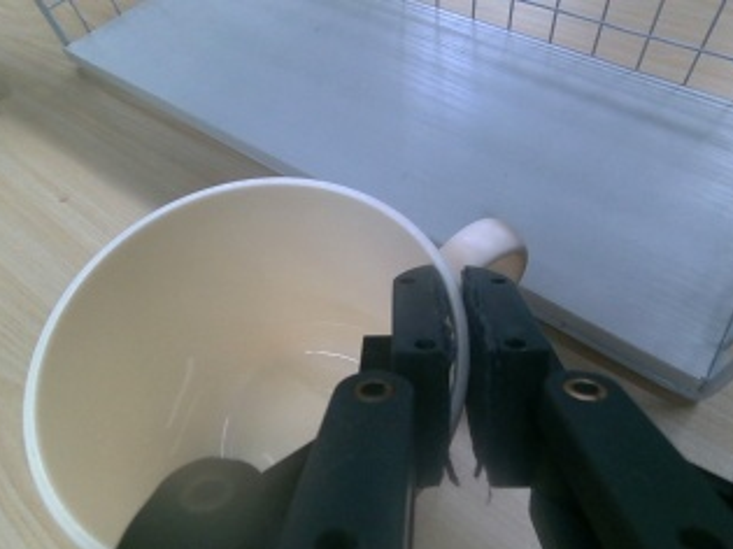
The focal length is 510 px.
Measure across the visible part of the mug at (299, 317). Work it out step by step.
Physical span ≈ 13.1 cm
Edge pixels: (24, 421), (514, 237)
Apparent span = √((514 - 24)² + (421 - 237)²) = 523 px
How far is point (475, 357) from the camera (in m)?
0.087
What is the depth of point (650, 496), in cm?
5.1
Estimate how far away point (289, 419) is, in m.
0.176
